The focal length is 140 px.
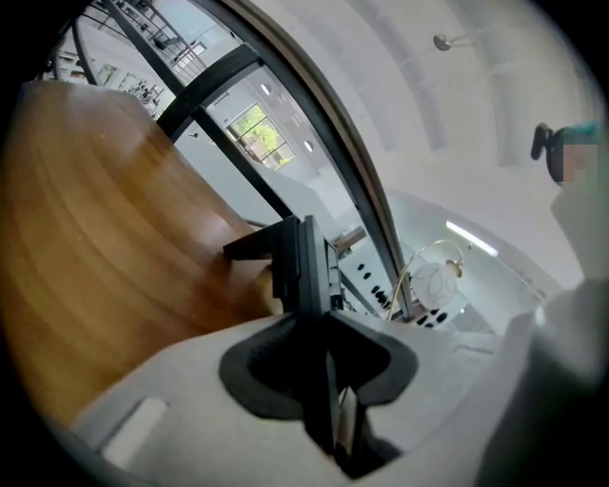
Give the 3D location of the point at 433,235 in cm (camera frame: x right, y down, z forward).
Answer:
(318.3, -16.8, 303.1)

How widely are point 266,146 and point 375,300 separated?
654.2 centimetres

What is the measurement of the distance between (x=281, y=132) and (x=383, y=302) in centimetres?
670.4

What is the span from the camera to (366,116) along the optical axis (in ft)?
9.730

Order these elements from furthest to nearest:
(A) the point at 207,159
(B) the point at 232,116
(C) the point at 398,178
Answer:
(B) the point at 232,116 → (C) the point at 398,178 → (A) the point at 207,159

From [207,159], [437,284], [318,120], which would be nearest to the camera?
[318,120]

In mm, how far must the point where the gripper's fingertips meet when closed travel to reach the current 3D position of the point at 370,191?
321

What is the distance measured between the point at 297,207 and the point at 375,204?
62.83 inches

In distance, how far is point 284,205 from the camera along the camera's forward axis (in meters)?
0.316

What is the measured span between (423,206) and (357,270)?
2.653 meters

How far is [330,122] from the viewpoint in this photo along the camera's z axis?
0.791ft

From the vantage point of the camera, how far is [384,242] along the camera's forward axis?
44.3 centimetres

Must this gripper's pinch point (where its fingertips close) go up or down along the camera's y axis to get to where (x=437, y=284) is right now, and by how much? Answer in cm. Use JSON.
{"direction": "down", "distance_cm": 6.3}

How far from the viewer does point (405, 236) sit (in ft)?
11.990

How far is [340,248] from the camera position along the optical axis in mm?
2420

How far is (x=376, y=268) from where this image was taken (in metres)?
3.832

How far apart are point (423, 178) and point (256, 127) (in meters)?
5.860

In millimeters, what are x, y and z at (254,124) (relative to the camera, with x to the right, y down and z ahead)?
(-2157, -4616, 4479)

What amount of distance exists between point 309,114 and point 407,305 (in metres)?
1.117

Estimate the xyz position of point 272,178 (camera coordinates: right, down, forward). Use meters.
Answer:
(-0.439, -0.755, 1.590)

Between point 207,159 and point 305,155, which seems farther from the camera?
point 305,155

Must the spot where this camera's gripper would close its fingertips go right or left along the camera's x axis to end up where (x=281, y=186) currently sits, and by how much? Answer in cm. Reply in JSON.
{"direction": "left", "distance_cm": 35.7}

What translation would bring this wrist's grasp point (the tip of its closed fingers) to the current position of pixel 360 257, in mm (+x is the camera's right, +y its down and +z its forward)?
(1551, 423, 4181)

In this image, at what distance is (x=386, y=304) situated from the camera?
297.7cm

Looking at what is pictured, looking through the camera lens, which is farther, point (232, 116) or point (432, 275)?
point (232, 116)

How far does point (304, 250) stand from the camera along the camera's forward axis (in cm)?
11.6

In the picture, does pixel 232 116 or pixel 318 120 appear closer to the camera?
pixel 318 120
